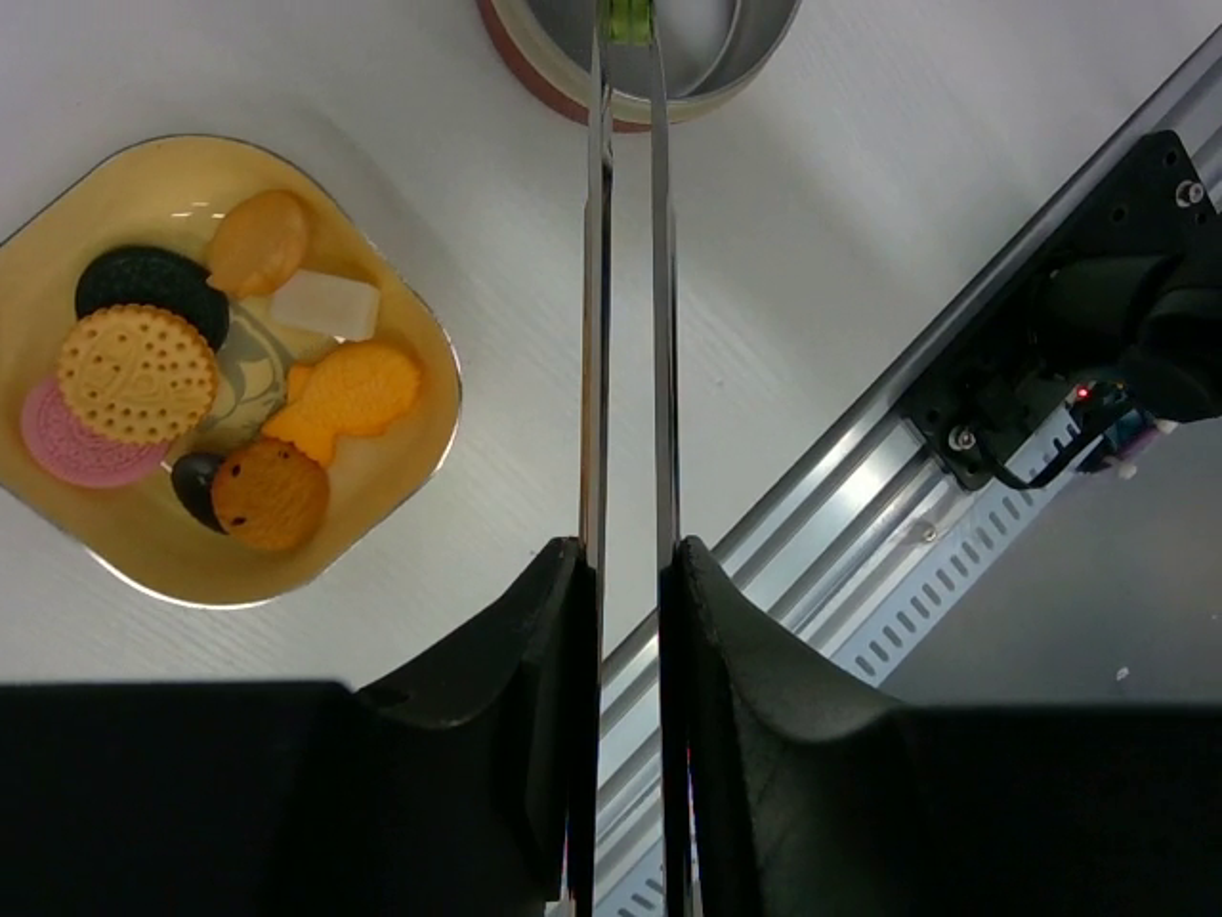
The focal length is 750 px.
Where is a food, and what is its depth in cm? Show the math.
Pixel: (138, 371)
Edge pixels: (137, 306), (137, 444)
Size in pixels = 444 - 306 = 138 px
Physical size ~ 4.8 cm
Distance = focal length * physical size / size in pixels = 750 * 4.8 / 138 = 26.1 cm
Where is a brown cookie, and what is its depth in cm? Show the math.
Pixel: (270, 491)
Edge pixels: (220, 471), (321, 521)
Size in pixels = sqrt((321 - 220)**2 + (521 - 471)**2) = 113 px
Physical size ~ 4.1 cm
Distance = focal length * physical size / size in pixels = 750 * 4.1 / 113 = 27.2 cm
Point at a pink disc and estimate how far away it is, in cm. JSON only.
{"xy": [62, 444], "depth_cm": 25.4}
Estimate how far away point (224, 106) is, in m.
0.26
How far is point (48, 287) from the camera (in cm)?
24.7
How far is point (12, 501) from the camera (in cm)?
27.3
